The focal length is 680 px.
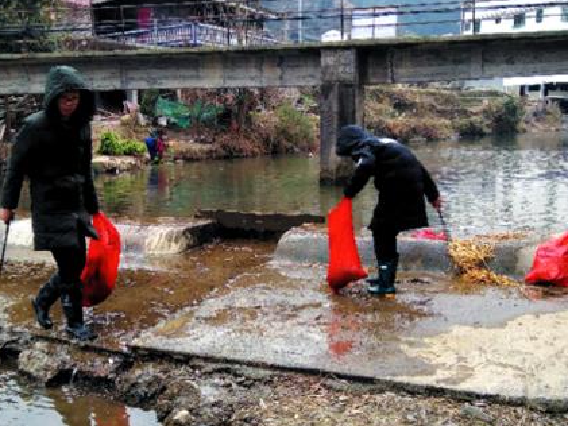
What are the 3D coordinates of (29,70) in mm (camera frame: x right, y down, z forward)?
(-7759, -4335, 20325)

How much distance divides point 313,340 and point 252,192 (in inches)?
544

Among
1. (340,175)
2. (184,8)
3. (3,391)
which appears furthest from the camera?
(184,8)

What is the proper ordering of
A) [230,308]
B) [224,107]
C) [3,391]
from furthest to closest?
[224,107] > [230,308] > [3,391]

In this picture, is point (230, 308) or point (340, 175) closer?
point (230, 308)

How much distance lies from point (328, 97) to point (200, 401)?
1520cm

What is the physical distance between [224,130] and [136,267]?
24.2 metres

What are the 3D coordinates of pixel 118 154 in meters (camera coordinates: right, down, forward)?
(-6.13, -2.17, 24.75)

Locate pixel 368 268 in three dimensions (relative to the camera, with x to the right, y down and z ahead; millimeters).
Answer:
(909, 604, 7311)

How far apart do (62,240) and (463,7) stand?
15923 millimetres

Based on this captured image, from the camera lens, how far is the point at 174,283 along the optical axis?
6962mm

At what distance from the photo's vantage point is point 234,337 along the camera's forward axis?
15.8 feet

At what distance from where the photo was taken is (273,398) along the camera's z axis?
4033 millimetres

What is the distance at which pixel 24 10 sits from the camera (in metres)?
23.4

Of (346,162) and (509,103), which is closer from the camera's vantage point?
(346,162)

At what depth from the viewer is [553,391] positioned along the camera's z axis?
3.84m

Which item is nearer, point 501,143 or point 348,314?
point 348,314

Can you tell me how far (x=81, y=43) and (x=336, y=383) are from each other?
27.4 meters

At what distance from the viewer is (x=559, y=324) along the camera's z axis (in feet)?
16.5

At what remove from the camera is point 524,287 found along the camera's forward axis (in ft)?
20.4

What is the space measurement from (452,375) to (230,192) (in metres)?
14.6

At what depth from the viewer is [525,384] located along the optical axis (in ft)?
12.9

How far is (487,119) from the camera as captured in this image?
50170mm
